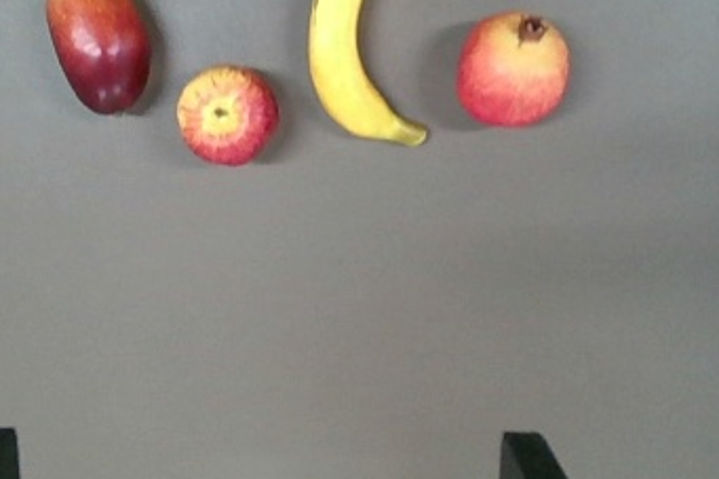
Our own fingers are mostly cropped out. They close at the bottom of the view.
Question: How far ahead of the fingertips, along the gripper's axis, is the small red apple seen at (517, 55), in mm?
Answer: 381 millimetres

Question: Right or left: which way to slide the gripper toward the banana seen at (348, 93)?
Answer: Right

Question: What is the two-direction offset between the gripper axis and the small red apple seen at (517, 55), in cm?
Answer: 15 centimetres right and 10 centimetres up

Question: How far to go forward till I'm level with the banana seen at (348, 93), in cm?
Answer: 43 centimetres

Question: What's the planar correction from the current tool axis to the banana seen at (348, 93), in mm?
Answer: 37 millimetres right and 76 millimetres up

